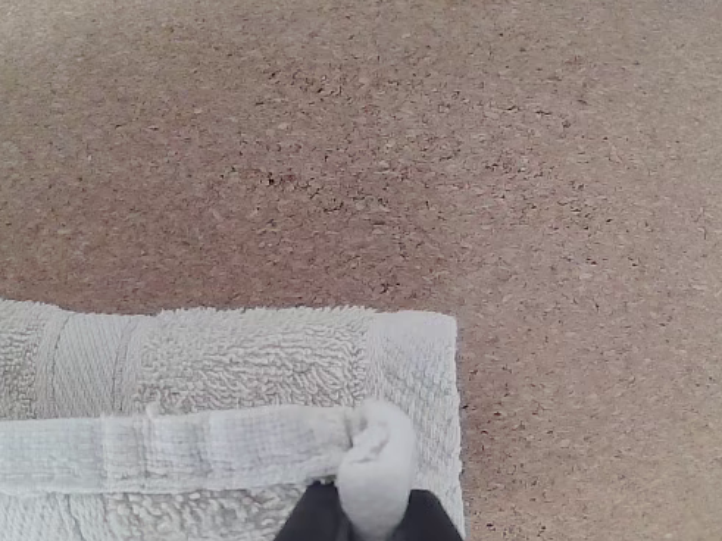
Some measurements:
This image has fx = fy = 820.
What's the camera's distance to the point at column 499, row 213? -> That's 18.4 centimeters.
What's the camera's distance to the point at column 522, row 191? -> That's 18.4 centimeters.
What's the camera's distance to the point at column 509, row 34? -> That's 18.9 centimeters.
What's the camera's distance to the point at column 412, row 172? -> That's 18.5 centimeters.
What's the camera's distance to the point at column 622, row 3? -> That's 18.9 centimeters.
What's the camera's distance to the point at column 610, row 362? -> That's 18.0 centimeters.
